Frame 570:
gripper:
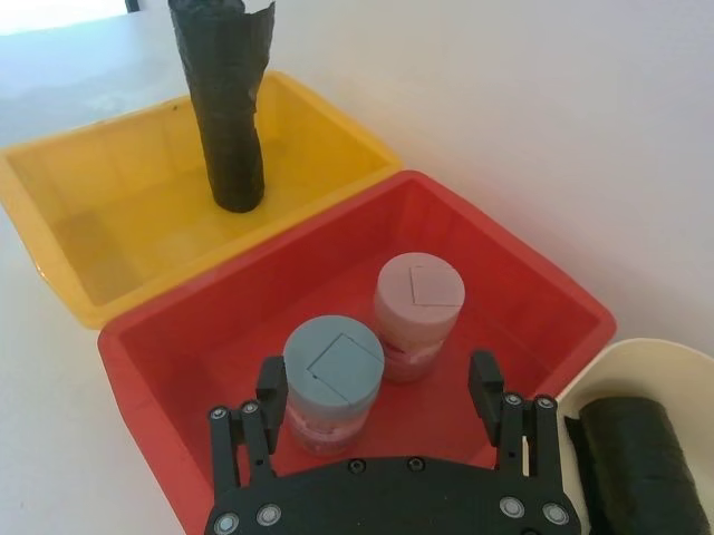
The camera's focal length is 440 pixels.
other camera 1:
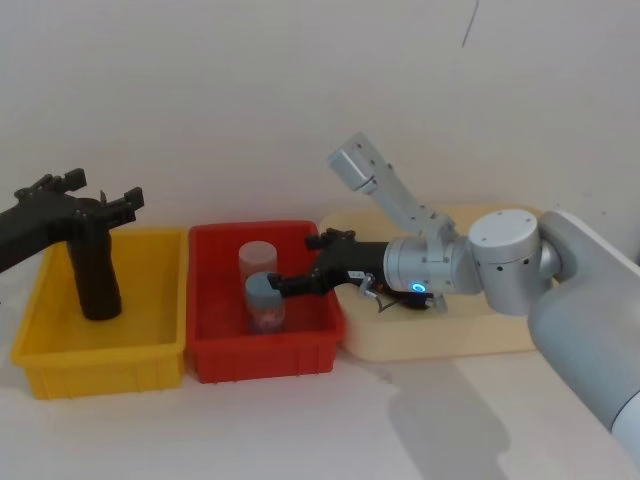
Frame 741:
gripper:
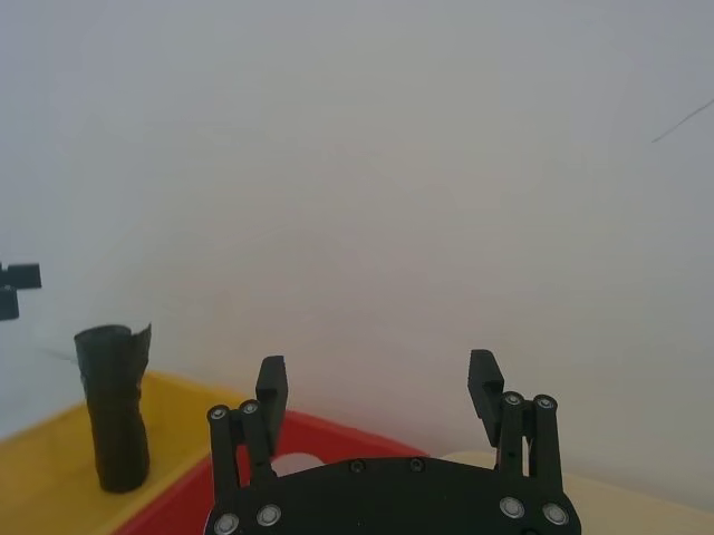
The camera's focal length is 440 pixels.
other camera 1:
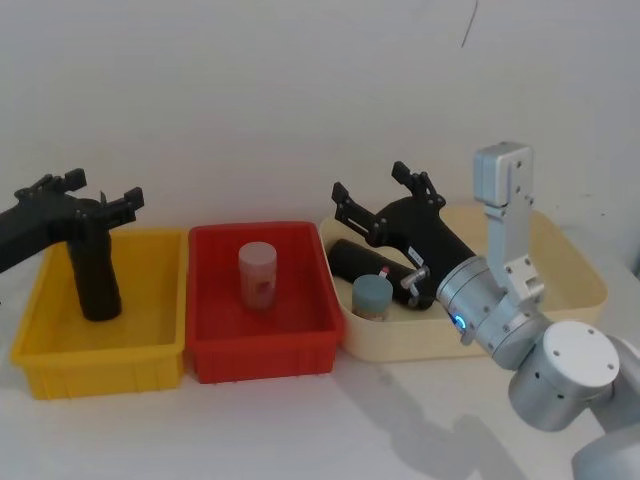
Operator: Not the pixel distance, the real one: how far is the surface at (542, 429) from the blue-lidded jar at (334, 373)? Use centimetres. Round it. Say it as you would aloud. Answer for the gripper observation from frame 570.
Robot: Ten centimetres.
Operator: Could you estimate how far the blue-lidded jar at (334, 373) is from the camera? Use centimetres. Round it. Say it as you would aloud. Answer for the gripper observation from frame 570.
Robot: Twenty-one centimetres.
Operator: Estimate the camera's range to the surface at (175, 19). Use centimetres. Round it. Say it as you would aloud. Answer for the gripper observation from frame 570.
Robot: Twenty-seven centimetres.
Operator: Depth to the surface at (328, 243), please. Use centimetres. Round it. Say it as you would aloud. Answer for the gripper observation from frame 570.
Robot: Thirty-one centimetres.
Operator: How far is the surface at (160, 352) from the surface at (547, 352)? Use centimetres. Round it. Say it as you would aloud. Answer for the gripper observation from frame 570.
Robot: Twenty-five centimetres.
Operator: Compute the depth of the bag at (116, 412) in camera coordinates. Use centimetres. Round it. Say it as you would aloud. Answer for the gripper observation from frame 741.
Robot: Forty centimetres.
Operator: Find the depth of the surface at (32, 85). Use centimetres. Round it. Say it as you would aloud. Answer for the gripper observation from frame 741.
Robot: Sixty centimetres.
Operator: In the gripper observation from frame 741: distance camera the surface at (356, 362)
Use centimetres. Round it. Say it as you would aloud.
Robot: Forty-eight centimetres.
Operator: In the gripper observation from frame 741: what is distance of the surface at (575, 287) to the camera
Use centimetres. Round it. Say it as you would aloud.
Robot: Thirty-six centimetres.
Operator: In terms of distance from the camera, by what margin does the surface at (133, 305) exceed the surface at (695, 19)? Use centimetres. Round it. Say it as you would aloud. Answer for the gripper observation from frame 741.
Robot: Thirty-three centimetres.
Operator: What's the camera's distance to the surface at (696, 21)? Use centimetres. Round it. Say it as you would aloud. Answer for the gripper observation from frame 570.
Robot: Twenty-two centimetres.
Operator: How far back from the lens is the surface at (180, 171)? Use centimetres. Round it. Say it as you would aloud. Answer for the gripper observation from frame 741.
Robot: Fifty-two centimetres.
